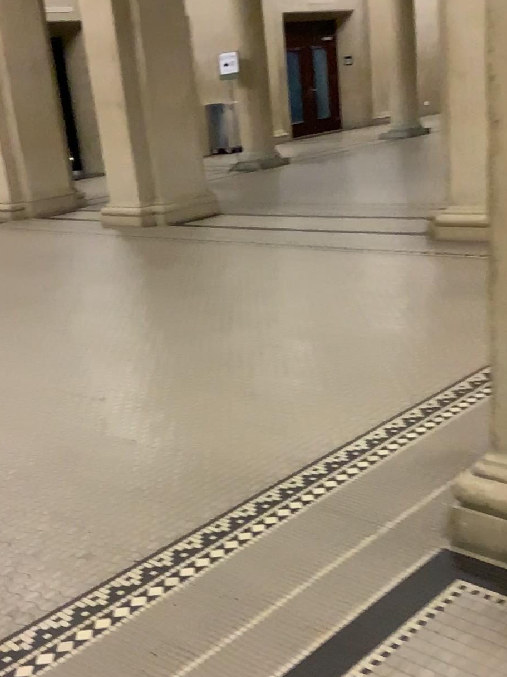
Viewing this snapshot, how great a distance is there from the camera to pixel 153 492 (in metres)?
3.13

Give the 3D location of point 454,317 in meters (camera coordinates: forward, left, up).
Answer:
(4.81, -1.09, 0.11)

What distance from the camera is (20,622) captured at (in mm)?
2396

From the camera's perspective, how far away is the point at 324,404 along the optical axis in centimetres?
378

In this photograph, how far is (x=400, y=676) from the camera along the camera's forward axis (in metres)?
2.04

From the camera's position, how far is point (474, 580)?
2.40m

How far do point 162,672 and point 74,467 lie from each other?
1.40 m

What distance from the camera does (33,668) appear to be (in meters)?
2.19

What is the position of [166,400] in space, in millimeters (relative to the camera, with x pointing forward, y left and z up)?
(4026, 398, -285)

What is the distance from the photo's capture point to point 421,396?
12.3 ft

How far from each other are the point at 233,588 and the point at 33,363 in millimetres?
2646

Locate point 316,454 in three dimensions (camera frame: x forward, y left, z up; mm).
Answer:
(3302, -237, -437)

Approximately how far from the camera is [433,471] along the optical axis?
3092mm

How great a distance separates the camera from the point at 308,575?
250 centimetres
